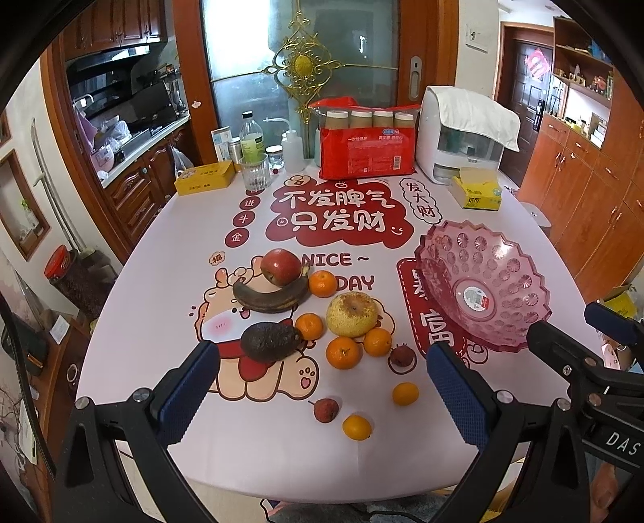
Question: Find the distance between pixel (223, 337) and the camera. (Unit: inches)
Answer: about 14.2 inches

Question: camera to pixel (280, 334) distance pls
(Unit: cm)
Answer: about 31.2 centimetres

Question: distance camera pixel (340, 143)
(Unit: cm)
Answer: about 57.0 centimetres

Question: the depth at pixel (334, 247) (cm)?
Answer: about 48.2 centimetres

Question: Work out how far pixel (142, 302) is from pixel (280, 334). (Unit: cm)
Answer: about 32.6 centimetres

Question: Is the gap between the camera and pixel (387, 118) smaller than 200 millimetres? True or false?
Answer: false

